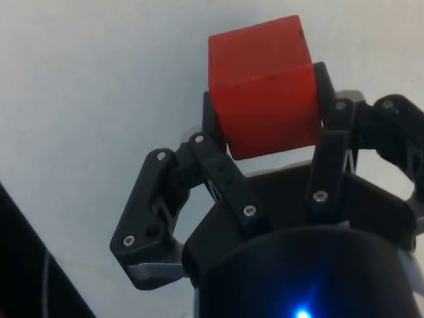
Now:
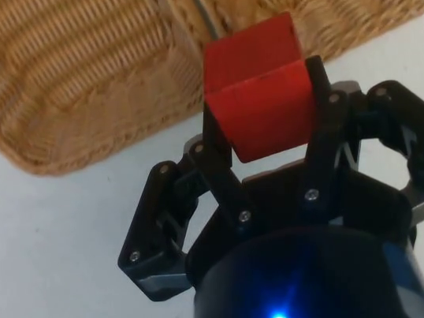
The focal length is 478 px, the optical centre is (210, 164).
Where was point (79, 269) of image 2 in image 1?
[98, 35]
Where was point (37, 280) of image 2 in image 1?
[31, 35]
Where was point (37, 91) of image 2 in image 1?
out of view
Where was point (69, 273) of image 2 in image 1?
[81, 37]
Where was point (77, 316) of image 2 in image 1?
[69, 118]
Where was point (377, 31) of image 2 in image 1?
out of view
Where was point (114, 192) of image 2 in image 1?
out of view
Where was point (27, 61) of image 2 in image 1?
out of view
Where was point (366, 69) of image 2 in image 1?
out of view
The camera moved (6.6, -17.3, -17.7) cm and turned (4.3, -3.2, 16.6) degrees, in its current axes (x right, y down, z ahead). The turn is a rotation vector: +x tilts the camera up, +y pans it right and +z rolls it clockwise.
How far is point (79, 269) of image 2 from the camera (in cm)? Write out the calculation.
Same point in image 1: (98, 35)
Lens distortion: small
Corrected for the turn = (98, 35) rotated by (-4.3, 3.2, -16.6) degrees = (101, 106)
Shift in y = 106 − 269 = -163 px
Pixels from centre = 106 − 164 = -58 px
Depth = (focal length × move down − pixels from centre × move ahead) ÷ shift = (478 × (-17.3) − (-58) × (-17.7)) ÷ (-163) = (-8269.4 − 1026.6) ÷ (-163) = -9296 ÷ (-163) = 57.0 cm
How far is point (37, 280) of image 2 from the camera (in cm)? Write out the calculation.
Same point in image 1: (31, 35)
Lens distortion: small
Corrected for the turn = (31, 35) rotated by (-4.3, 3.2, -16.6) degrees = (39, 125)
Shift in y = 125 − 280 = -155 px
Pixels from centre = 125 − 164 = -39 px
Depth = (focal length × move down − pixels from centre × move ahead) ÷ shift = (478 × (-17.3) − (-39) × (-17.7)) ÷ (-155) = (-8269.4 − 690.3) ÷ (-155) = -8959.7 ÷ (-155) = 57.8 cm
